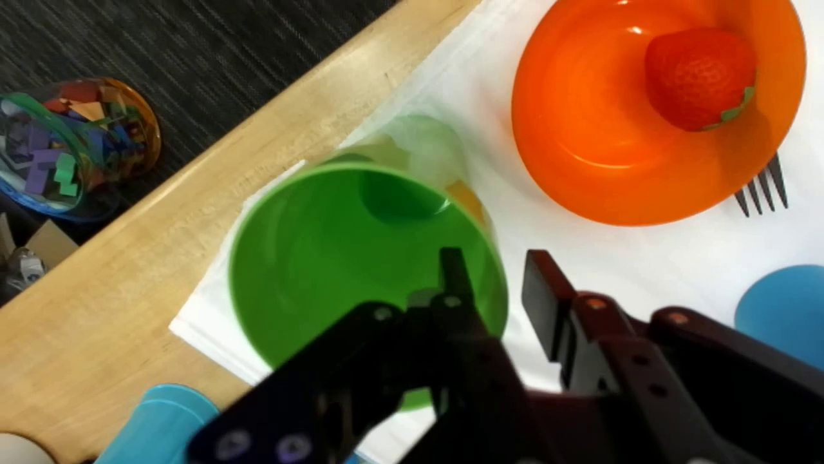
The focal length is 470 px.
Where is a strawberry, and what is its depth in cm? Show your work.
Position in the image: (699, 81)
Opposite edges: (697, 27), (706, 130)
Span in pixels = √((706 - 697)² + (130 - 27)²) = 103 px
True span ≈ 4.5 cm
Depth = focal length × true span / span in pixels = 470 × 4.5 / 103 = 20.5 cm
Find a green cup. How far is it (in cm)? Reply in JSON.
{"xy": [308, 258], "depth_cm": 20.3}
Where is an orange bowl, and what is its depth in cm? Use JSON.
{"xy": [579, 149], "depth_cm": 25.0}
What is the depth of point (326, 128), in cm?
27.4
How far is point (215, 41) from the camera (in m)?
1.16
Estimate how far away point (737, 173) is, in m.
0.22
